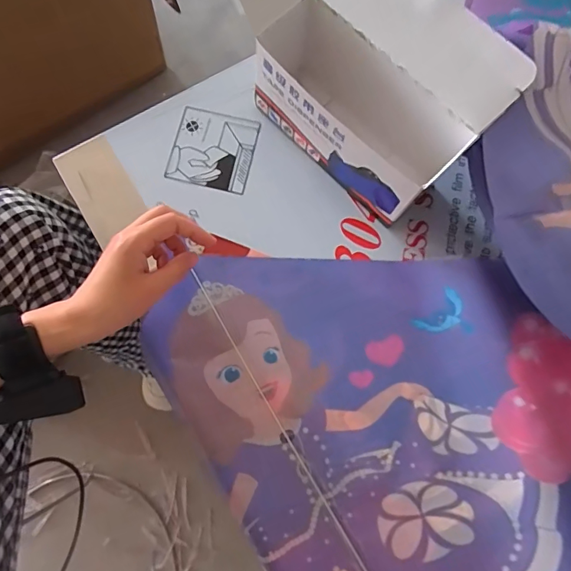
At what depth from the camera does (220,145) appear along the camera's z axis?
1.629 feet

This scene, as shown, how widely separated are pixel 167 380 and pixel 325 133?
28.9 cm

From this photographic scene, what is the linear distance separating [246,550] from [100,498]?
27.9 cm

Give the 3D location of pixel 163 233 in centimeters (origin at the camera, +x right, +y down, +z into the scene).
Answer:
(-10.5, -4.5, 37.5)

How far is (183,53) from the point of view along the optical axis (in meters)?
1.04

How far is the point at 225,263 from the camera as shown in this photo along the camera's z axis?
46.4 cm

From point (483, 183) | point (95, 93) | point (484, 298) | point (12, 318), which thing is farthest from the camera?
point (95, 93)

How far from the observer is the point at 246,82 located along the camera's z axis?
511 mm

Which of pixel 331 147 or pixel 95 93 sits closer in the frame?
pixel 331 147

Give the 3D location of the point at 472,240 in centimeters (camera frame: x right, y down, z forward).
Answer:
(19.5, -4.9, 49.8)

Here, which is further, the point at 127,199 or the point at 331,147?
the point at 127,199

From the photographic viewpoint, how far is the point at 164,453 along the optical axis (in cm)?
86.1

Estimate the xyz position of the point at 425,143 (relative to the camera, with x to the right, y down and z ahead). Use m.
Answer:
(0.127, -0.132, 0.427)

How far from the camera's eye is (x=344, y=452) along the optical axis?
43.6 cm

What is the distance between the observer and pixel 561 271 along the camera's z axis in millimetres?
416

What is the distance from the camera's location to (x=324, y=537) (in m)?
0.42

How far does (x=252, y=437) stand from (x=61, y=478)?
60.1 cm

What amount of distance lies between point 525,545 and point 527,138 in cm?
36.2

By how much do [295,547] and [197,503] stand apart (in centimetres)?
50.7

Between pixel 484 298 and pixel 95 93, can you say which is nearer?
pixel 484 298

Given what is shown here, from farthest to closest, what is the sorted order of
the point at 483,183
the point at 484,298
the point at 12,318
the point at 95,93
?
1. the point at 95,93
2. the point at 484,298
3. the point at 483,183
4. the point at 12,318

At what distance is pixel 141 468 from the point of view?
83.7 cm

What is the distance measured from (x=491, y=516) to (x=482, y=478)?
0.03 m
